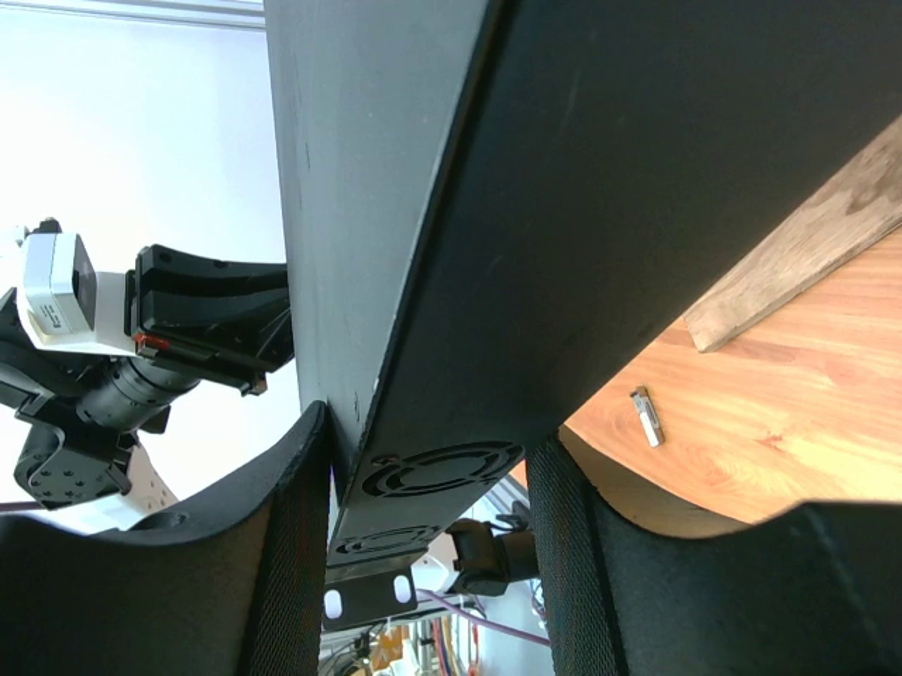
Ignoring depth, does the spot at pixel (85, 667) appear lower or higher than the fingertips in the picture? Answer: lower
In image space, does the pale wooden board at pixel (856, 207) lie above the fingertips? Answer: yes
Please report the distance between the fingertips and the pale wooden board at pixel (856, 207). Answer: 0.291 m
